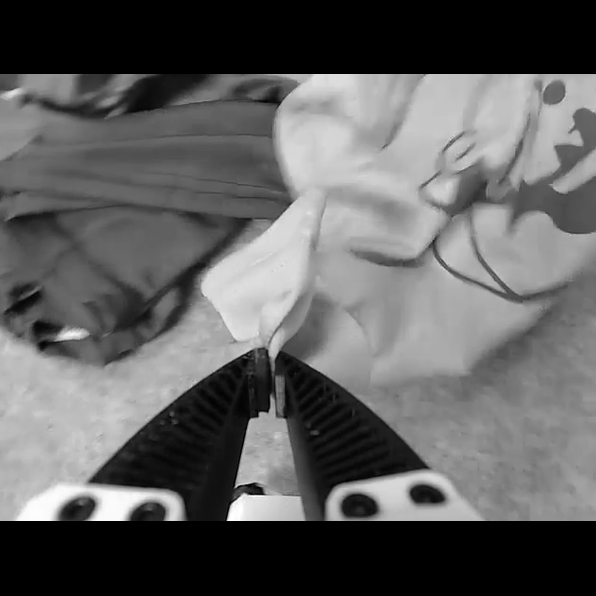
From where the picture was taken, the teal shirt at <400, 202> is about 19.2 cm away.
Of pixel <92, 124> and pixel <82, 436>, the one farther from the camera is pixel <82, 436>.
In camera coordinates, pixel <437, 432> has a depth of 27.2 cm.
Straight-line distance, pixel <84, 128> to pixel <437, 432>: 26.6 cm.
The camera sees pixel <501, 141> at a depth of 19.7 cm.
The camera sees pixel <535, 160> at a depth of 20.4 cm.
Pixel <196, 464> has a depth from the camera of 8.6 cm.
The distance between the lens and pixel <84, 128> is 21.3 cm.
